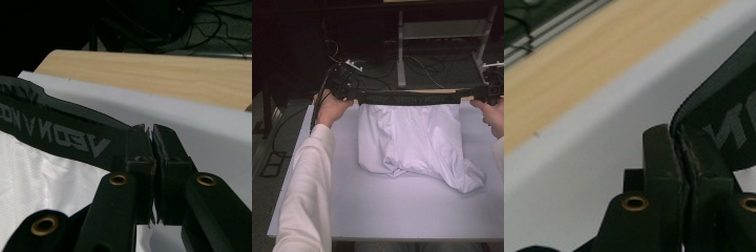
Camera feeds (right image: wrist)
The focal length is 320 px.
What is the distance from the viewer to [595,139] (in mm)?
291

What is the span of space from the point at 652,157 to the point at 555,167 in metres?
0.21

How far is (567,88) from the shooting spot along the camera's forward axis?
34.1cm

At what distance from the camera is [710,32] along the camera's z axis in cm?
32.2

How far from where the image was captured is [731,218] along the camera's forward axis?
0.222 ft

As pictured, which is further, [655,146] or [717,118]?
[717,118]

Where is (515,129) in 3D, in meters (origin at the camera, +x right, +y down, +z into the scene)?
(-0.115, 0.003, 0.331)

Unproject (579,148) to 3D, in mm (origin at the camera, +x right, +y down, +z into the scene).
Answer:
(-45, 20, 289)

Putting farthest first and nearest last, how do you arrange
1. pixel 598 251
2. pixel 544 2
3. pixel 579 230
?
pixel 544 2, pixel 579 230, pixel 598 251

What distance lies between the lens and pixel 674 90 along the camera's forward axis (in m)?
0.30

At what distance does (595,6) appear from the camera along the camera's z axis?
51.00 inches

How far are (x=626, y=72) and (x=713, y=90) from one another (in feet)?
0.67

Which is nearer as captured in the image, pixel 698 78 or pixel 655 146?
pixel 655 146

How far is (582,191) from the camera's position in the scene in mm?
274

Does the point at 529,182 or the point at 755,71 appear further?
the point at 529,182

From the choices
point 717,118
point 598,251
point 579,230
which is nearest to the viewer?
point 598,251

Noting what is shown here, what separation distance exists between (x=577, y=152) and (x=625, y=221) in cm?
22.6

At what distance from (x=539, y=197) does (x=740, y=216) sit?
0.24m

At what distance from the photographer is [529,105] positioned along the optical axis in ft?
1.11

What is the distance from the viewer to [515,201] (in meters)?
0.28

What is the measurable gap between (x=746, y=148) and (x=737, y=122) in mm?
10

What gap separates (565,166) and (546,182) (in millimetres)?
21

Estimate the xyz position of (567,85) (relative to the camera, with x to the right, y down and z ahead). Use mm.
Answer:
(-65, -42, 343)
